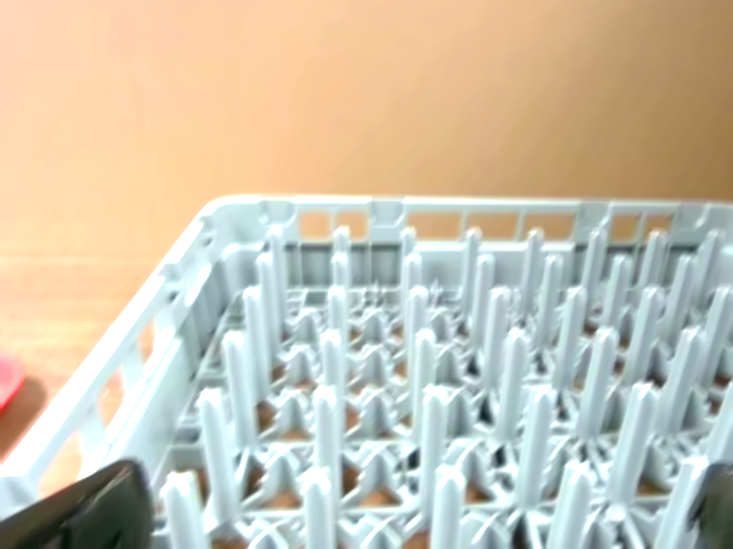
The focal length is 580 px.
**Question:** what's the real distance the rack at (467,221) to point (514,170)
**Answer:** approximately 97 mm

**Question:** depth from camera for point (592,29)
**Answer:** approximately 523 mm

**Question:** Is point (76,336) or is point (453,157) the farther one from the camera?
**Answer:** point (453,157)

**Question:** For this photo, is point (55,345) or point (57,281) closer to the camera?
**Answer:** point (55,345)

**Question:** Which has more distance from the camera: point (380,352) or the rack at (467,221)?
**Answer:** the rack at (467,221)

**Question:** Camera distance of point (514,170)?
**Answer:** approximately 585 mm

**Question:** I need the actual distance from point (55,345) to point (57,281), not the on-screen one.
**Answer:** approximately 125 mm

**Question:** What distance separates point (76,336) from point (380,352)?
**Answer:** approximately 261 mm

